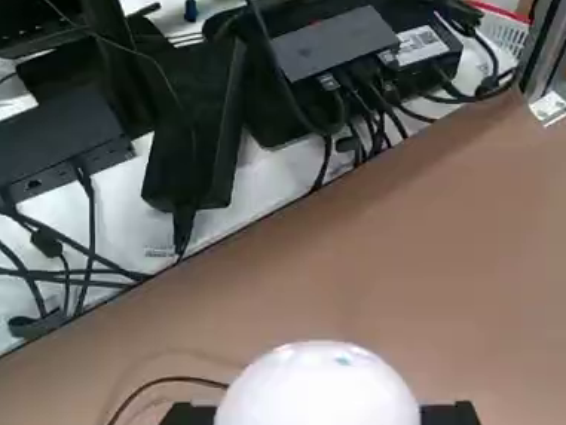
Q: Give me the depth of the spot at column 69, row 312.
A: It's about 548mm away.
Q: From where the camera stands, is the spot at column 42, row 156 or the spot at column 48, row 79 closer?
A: It looks like the spot at column 42, row 156 is nearer.
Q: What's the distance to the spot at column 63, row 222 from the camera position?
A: The depth is 611mm.
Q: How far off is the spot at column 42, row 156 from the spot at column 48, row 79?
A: About 154mm apart.
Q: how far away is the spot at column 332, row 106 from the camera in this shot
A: The spot at column 332, row 106 sits about 634mm away.
